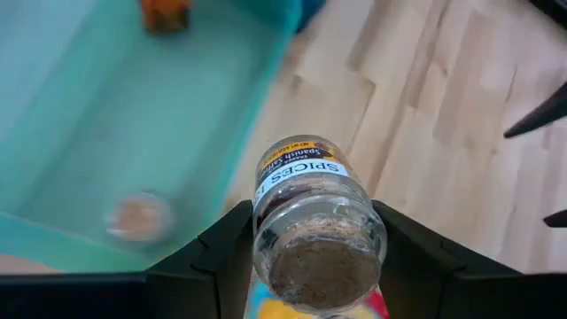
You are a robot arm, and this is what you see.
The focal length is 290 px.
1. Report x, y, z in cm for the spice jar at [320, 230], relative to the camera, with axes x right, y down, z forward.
(0.8, 1.7, 7.1)
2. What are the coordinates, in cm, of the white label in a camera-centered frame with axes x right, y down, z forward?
(1.0, 0.1, 9.2)
